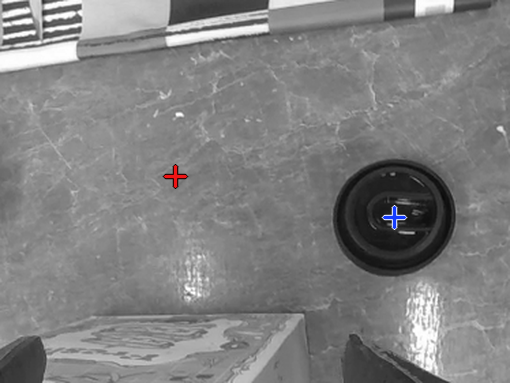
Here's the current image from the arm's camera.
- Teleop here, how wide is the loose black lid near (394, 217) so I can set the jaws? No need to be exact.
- My estimate is 9cm.
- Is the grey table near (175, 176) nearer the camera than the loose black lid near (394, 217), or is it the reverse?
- It's the loose black lid.
